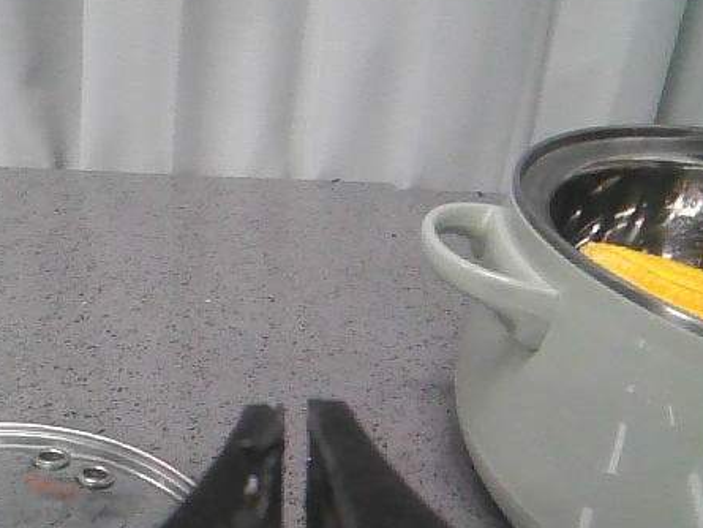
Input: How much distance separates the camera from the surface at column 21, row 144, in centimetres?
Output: 62.9 centimetres
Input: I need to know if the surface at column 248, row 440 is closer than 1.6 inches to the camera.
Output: no
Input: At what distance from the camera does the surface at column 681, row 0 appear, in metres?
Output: 0.652 metres
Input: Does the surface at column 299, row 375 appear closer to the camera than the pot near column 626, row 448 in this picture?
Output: no
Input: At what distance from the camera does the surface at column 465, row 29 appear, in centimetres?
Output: 61.5 centimetres
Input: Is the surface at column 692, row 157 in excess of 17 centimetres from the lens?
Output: yes
